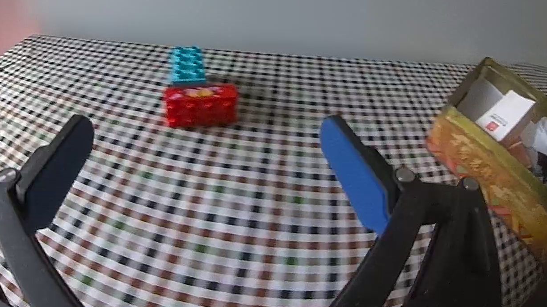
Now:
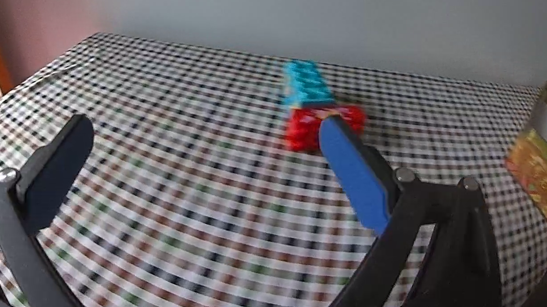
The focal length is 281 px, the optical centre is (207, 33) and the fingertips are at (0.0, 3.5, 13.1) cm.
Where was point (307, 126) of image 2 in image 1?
[175, 103]
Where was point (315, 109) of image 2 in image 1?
[188, 88]
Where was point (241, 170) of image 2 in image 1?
[121, 142]
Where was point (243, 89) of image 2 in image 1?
[140, 76]
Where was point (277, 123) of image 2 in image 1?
[162, 103]
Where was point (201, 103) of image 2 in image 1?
[102, 89]
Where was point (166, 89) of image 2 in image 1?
[76, 78]
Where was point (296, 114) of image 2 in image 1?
[169, 93]
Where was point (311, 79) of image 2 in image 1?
[189, 62]
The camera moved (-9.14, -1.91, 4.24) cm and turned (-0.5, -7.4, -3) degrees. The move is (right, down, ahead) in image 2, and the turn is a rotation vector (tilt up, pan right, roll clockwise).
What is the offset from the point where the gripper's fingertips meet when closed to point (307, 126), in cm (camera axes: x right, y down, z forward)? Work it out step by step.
In image 1: (175, 103)
Lens distortion: too large to triangulate
Estimated depth ≈ 23.2 cm
Right of the camera ≈ 9.0 cm
Down from the camera ≈ 8.5 cm
From the fingertips = (right, down, depth) − fingertips = (9.0, 8.5, 23.2) − (0.0, 3.5, 13.1) = (9.0, 5.0, 10.1) cm
Between the fingers? no
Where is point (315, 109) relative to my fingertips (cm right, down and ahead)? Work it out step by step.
In image 1: (188, 88)
Lens distortion: too large to triangulate
Estimated depth ≈ 24.3 cm
Right of the camera ≈ 10.1 cm
Down from the camera ≈ 7.2 cm
From the fingertips = (right, down, depth) − fingertips = (10.1, 7.2, 24.3) − (0.0, 3.5, 13.1) = (10.1, 3.7, 11.2) cm
Between the fingers? no
